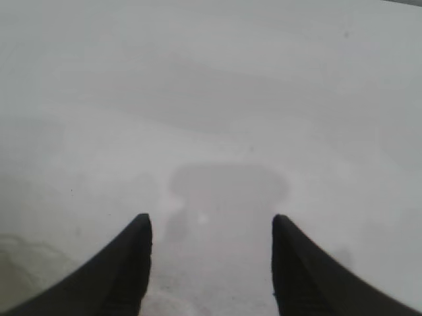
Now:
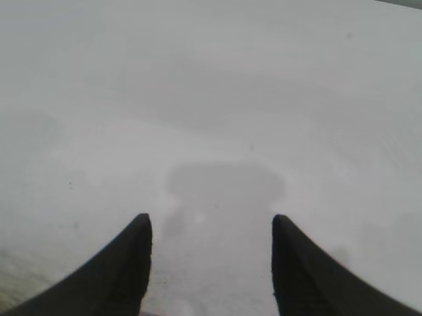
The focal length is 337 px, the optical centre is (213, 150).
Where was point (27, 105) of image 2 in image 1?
[27, 109]
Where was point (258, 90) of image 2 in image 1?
[258, 91]
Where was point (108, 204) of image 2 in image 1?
[109, 207]
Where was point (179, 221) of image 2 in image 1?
[180, 223]
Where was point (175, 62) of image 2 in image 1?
[174, 64]
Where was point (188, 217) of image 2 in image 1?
[190, 219]
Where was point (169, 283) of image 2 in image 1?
[170, 286]
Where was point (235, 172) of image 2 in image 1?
[236, 173]
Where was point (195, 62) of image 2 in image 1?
[194, 64]
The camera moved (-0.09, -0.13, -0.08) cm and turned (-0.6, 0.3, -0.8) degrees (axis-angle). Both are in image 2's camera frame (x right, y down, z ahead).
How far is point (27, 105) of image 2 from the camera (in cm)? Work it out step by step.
In image 1: (27, 109)
Lens distortion: small
Corrected for the turn = (27, 109) rotated by (0.6, -0.3, 0.8) degrees = (25, 103)
Disparity in x = 25 - 27 = -2 px, too small to triangulate
Depth by eye ≈ 23.8 cm
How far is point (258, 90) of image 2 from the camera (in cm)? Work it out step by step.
In image 1: (258, 91)
Lens distortion: small
Corrected for the turn = (258, 91) rotated by (0.6, -0.3, 0.8) degrees = (257, 88)
Disparity in y = 88 - 90 = -2 px, too small to triangulate
Depth by eye ≈ 22.8 cm
